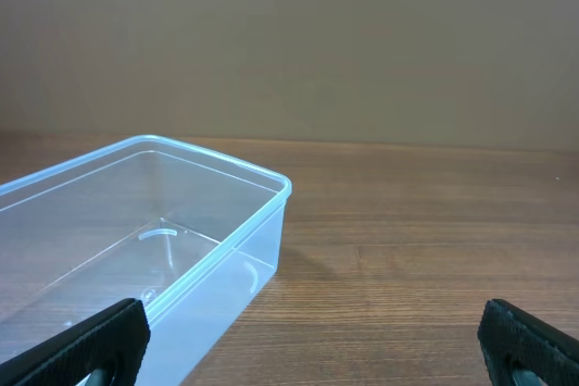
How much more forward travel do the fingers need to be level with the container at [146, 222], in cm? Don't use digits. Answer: twenty-five centimetres
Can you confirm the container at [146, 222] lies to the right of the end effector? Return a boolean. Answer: false
